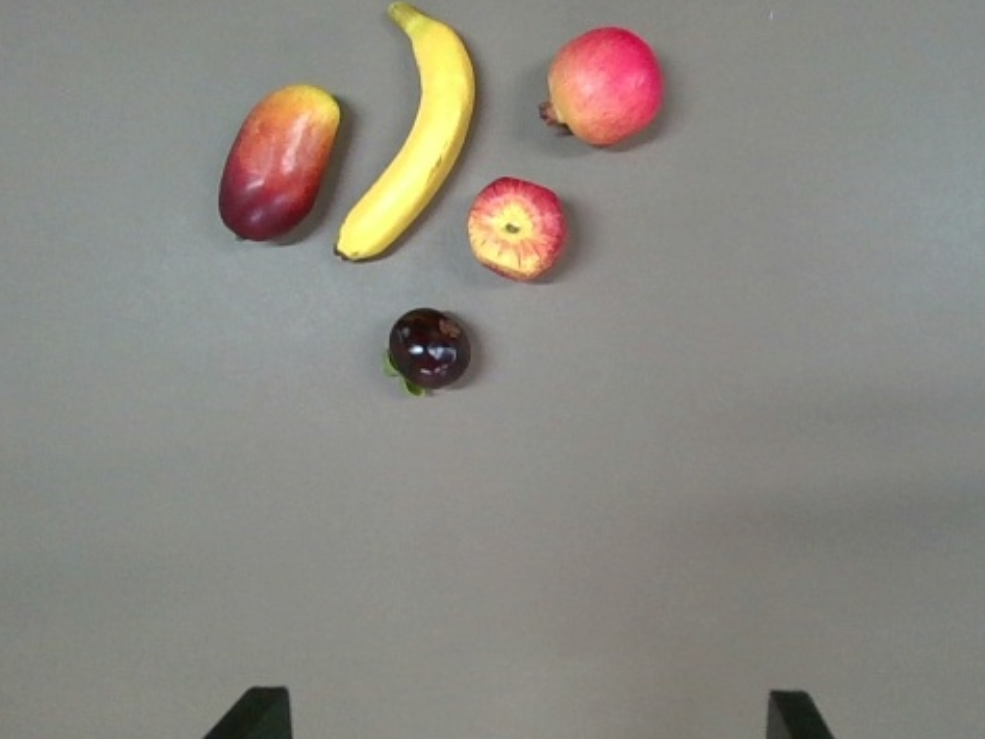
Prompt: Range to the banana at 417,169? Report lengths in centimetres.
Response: Approximately 58.1 cm.

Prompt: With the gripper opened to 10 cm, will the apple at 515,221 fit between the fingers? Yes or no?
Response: yes

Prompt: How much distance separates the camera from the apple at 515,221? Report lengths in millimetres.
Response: It's 559 mm away.

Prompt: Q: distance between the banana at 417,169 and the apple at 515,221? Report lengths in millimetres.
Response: Around 87 mm.

